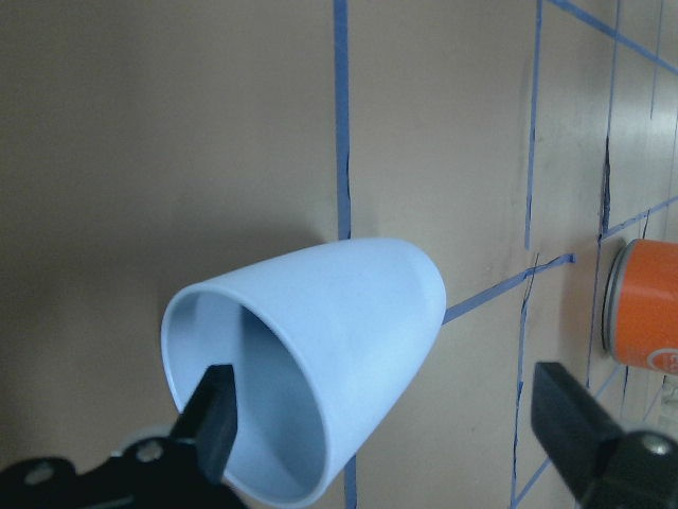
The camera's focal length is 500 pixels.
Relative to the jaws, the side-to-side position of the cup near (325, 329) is 2 cm to the left.
